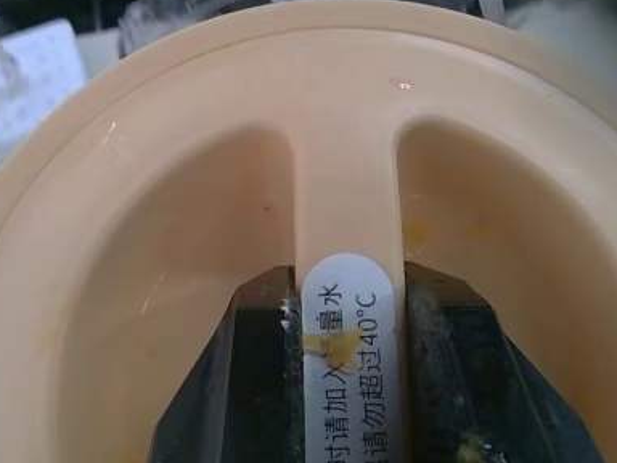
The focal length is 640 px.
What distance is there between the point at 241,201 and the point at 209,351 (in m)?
0.045

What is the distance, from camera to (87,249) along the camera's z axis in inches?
3.93

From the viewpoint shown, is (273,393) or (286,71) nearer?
(273,393)

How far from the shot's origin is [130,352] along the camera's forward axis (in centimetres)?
11.2

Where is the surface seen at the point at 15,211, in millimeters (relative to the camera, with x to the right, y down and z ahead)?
(-48, -3, 103)

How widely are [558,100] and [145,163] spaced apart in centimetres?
7.2

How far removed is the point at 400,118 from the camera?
109mm

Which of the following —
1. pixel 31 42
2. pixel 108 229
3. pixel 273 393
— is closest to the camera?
pixel 273 393

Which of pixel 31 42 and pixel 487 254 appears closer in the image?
pixel 487 254

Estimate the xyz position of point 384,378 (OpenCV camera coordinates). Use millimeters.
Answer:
(9, 18, 79)

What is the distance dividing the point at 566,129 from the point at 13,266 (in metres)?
0.094

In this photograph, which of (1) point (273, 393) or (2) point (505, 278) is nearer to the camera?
(1) point (273, 393)

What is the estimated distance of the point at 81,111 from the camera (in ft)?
0.370

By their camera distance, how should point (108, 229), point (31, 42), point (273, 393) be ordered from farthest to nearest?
1. point (31, 42)
2. point (108, 229)
3. point (273, 393)

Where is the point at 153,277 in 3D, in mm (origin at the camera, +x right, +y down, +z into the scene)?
(-28, 8, 112)

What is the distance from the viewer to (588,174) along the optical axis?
0.353 ft

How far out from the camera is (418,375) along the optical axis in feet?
0.245

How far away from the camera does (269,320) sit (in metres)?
0.077

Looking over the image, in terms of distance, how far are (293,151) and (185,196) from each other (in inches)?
0.83

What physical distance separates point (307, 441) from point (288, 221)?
0.044 meters

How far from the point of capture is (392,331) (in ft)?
0.270

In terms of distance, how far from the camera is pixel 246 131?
107mm

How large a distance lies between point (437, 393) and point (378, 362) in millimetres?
13
